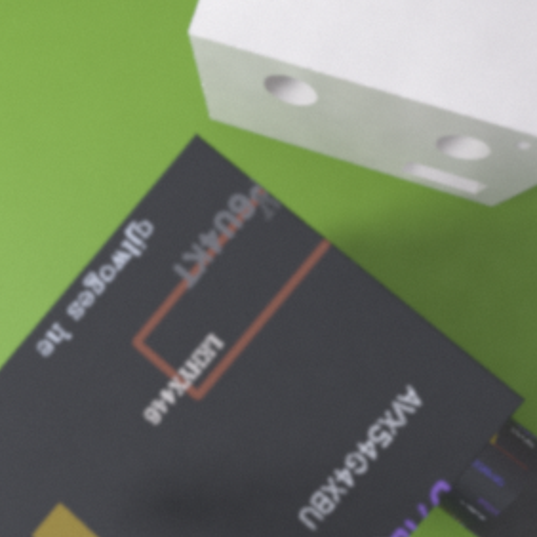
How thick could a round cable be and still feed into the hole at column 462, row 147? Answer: 1 inch
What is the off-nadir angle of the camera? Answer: 6°
